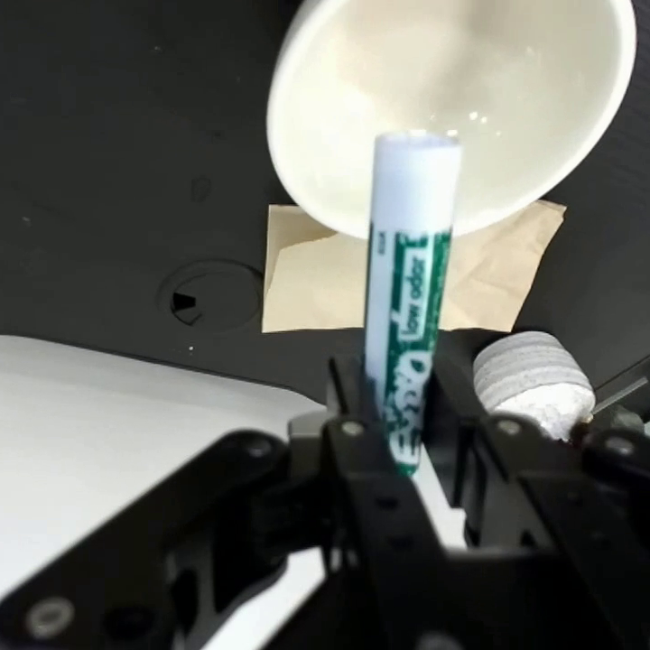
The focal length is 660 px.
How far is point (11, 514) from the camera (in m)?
0.47
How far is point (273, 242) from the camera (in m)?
0.38
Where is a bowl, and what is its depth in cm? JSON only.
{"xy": [453, 100], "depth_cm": 30.1}
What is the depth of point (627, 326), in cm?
49.9
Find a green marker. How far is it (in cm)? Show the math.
Position in the image: (408, 298)
Opposite edges: (365, 298), (441, 307)
Apparent span = √((441 - 365)² + (307 - 298)²) = 77 px
Real span ≈ 1.6 cm
Depth = focal length × real span / apparent span = 660 × 1.6 / 77 = 13.7 cm
